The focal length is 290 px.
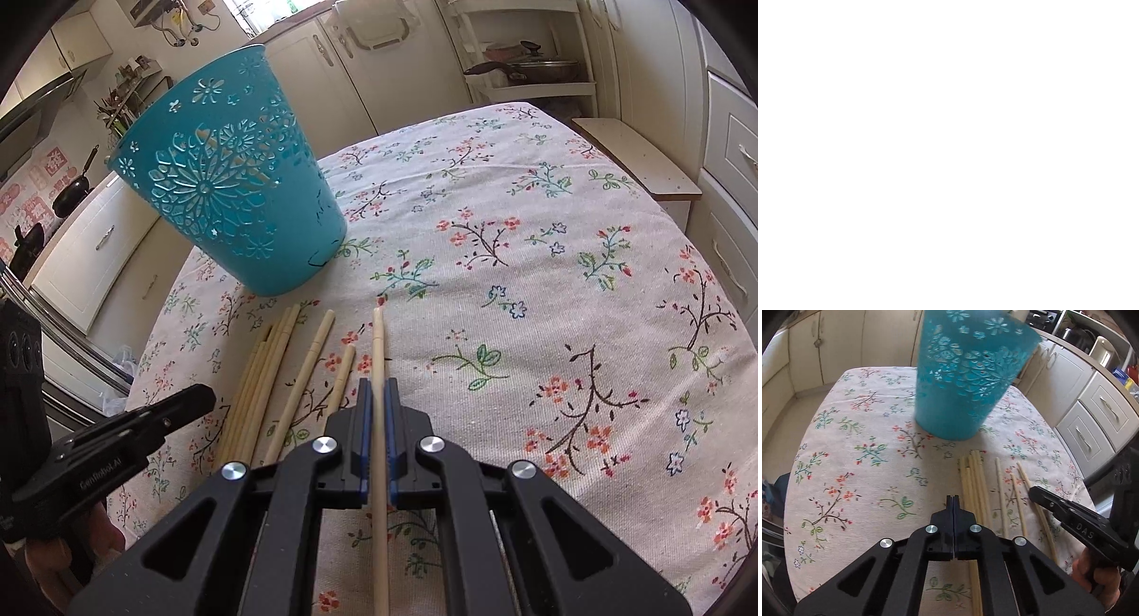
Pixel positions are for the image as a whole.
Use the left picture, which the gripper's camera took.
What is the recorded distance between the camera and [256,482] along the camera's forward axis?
0.067 metres

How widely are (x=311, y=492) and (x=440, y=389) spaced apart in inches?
2.96

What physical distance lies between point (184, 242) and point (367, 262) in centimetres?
154.3

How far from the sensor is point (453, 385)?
0.120 meters

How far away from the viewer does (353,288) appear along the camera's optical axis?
0.181 metres

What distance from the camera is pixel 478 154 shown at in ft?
0.717

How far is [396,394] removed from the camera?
0.355ft

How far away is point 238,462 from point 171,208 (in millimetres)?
150

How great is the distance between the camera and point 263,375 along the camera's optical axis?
163 mm

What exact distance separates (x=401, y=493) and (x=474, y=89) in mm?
1086

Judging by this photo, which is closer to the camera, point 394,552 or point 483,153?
point 394,552

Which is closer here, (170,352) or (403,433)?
(403,433)

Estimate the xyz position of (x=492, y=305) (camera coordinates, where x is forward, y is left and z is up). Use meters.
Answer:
(0.136, -0.056, 0.006)

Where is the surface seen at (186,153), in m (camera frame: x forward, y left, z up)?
(0.108, 0.099, 0.085)

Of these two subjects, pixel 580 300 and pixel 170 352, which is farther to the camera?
pixel 170 352

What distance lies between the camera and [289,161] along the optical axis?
0.500 feet

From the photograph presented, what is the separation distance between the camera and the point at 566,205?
0.148 meters
